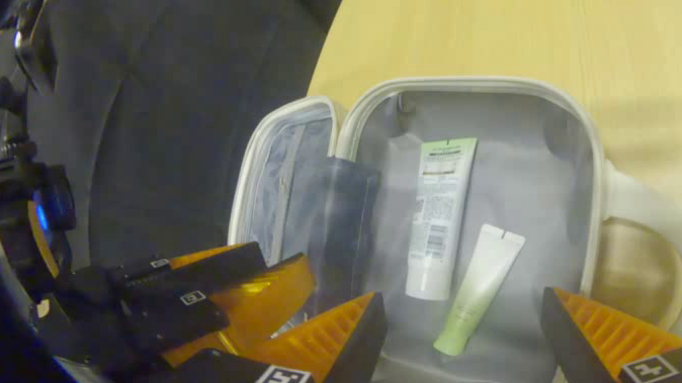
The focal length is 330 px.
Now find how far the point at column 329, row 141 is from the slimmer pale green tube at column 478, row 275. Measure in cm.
It's about 22.0cm.

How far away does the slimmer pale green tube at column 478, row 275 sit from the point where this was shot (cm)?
I'd estimate 24.2cm.

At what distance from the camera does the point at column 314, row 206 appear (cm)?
That's 33.5cm.

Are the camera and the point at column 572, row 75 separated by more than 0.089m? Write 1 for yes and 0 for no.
1

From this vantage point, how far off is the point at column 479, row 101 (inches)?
It's about 9.5in away.

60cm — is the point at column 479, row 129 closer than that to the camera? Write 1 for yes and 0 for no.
1

